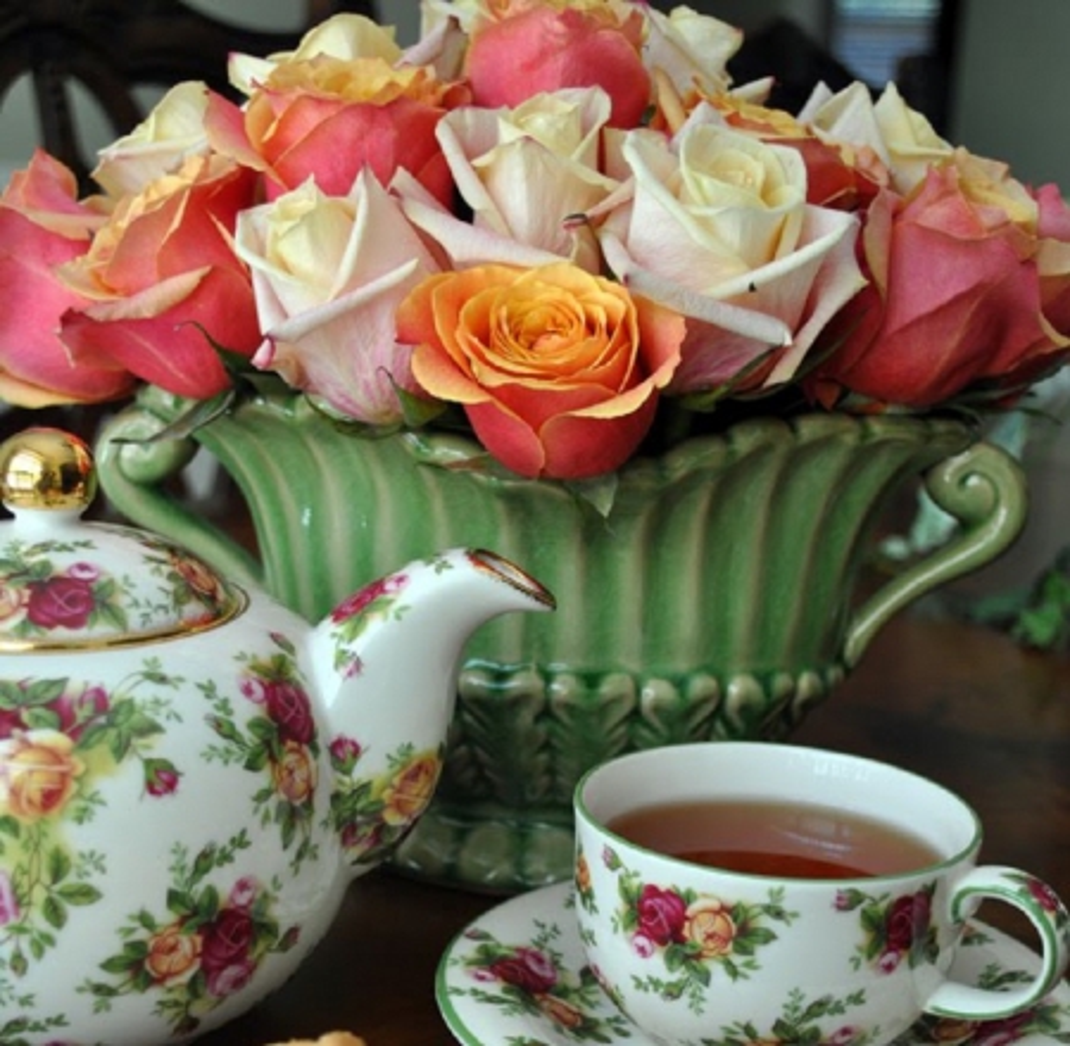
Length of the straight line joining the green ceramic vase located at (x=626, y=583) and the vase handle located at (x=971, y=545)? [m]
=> 0.127
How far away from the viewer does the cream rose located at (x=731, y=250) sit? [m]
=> 0.698
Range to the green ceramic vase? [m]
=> 0.747
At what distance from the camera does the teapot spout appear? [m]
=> 0.684
